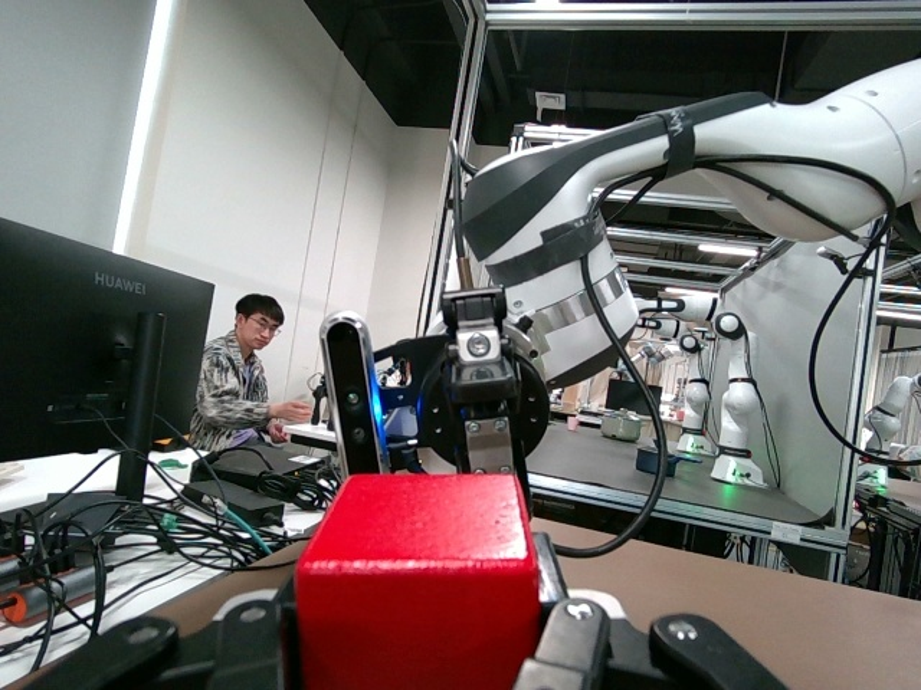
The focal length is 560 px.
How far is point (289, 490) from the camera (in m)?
1.083
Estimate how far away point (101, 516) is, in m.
0.739
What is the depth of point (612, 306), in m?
0.434
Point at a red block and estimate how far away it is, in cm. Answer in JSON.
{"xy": [419, 582], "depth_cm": 10.7}
